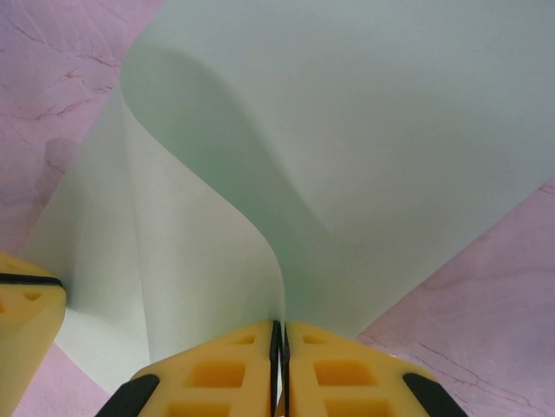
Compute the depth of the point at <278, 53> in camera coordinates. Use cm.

8.4cm from the camera.

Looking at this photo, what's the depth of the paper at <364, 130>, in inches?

Somewhere near 3.3in.

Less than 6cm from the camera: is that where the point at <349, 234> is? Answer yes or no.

No

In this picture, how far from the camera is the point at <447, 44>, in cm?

Roughly 7.5cm.

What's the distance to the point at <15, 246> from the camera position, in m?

I'd estimate 0.123m.

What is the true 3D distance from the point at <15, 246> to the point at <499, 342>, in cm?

About 15.7cm apart.

